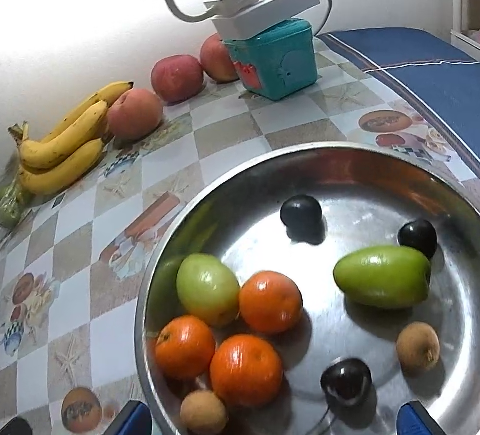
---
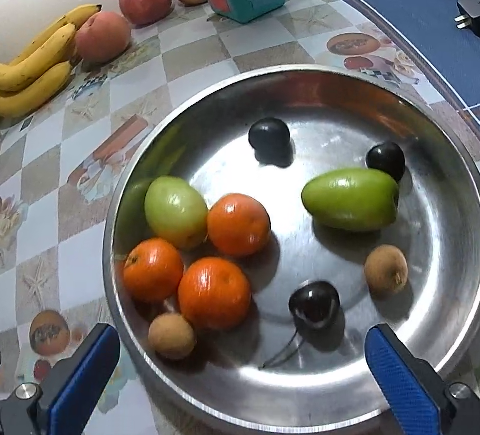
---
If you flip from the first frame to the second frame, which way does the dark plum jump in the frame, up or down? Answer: Up
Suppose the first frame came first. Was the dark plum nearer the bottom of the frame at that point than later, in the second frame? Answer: Yes
